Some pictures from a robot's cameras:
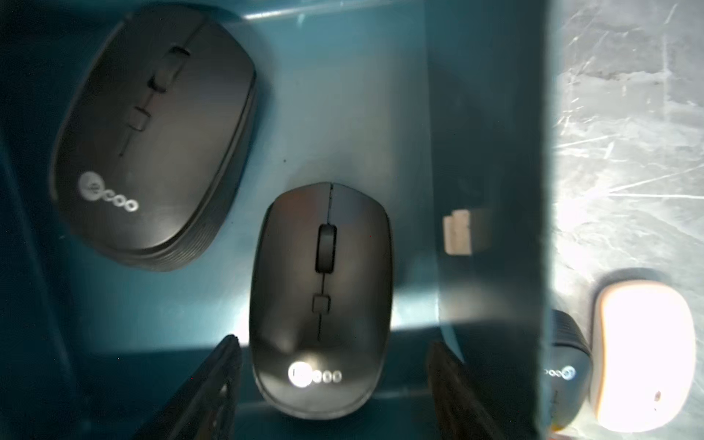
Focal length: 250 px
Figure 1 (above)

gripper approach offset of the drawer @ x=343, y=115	5 centimetres
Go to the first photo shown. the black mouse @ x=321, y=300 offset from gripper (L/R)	1 centimetre to the left
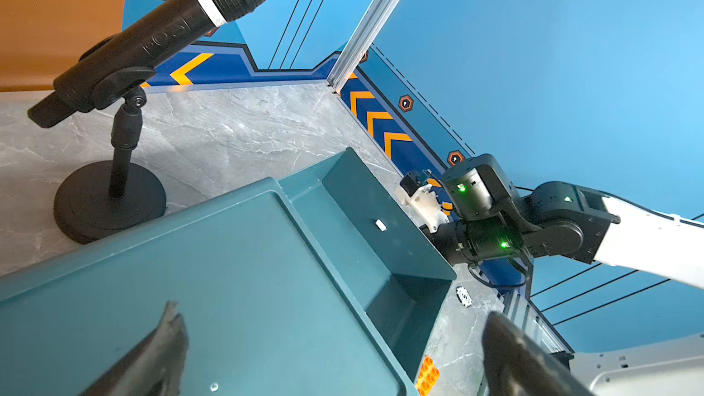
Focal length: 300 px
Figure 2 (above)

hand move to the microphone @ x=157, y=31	14 centimetres to the left, 6 centimetres up, 19 centimetres forward
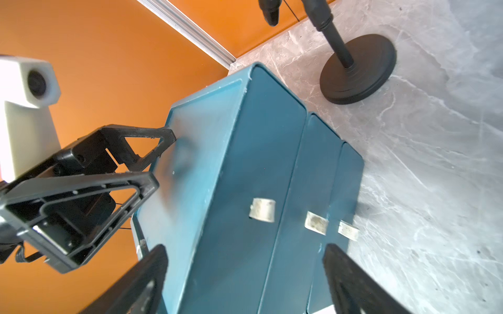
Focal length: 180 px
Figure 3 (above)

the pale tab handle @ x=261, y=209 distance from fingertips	3 centimetres
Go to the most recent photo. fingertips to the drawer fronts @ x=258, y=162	1 centimetre to the right, 2 centimetres up, 5 centimetres forward
